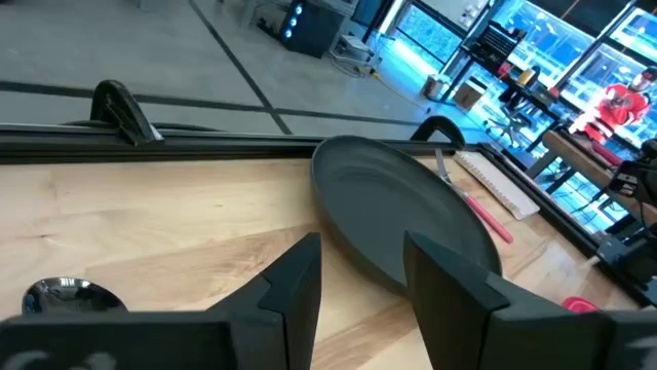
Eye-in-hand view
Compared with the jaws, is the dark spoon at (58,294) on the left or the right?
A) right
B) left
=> B)
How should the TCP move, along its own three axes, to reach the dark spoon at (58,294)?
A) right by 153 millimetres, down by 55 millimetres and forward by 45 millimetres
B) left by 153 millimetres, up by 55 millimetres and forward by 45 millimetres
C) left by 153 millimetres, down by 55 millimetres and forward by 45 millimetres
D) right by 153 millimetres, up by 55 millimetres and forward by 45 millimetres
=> C)
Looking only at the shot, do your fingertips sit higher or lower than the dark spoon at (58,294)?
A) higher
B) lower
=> A)
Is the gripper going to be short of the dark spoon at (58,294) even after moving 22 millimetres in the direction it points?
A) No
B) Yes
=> B)
